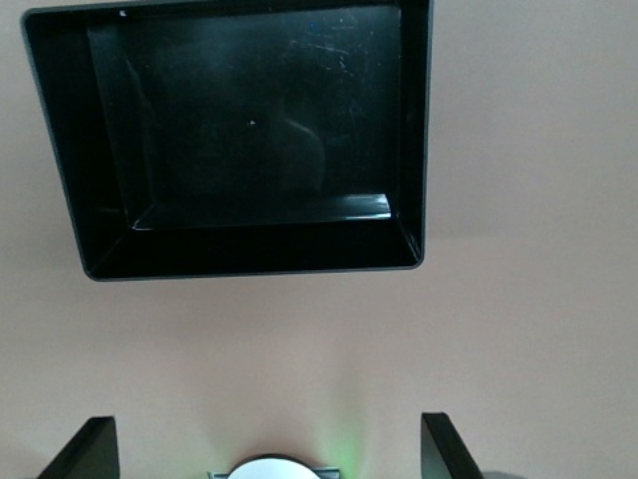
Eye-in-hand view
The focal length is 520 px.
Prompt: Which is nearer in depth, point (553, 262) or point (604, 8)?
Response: point (604, 8)

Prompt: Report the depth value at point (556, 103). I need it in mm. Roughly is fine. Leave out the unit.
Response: 514

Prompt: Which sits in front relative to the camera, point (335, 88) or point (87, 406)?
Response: point (335, 88)

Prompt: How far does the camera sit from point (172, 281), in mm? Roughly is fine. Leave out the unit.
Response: 608

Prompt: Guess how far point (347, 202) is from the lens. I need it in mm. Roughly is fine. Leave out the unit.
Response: 565

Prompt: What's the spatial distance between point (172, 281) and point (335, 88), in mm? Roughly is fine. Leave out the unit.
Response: 293

